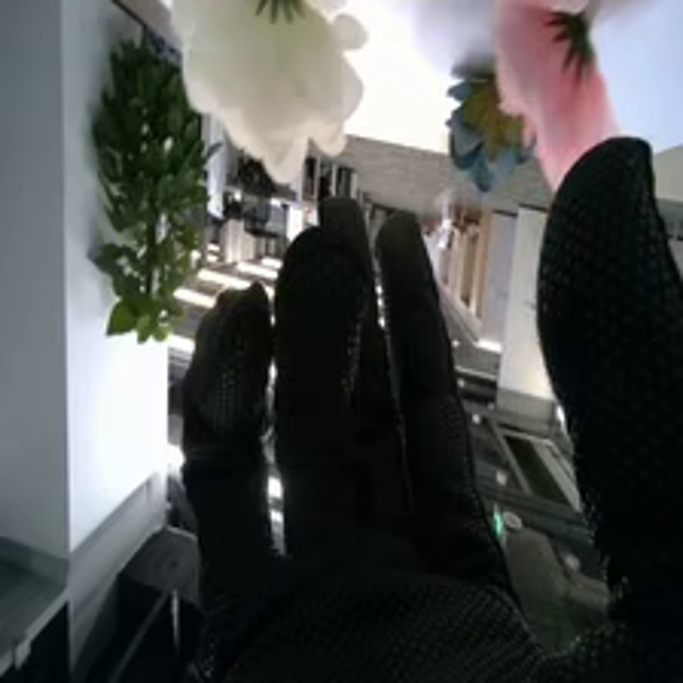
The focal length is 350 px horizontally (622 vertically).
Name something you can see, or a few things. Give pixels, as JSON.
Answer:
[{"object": "blue-yellow flower", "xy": [489, 135]}, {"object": "leafy green sprig", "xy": [147, 190]}, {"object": "pink flower", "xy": [550, 83]}, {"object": "white flower", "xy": [275, 77]}]

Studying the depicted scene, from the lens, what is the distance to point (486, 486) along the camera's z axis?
4.007 metres
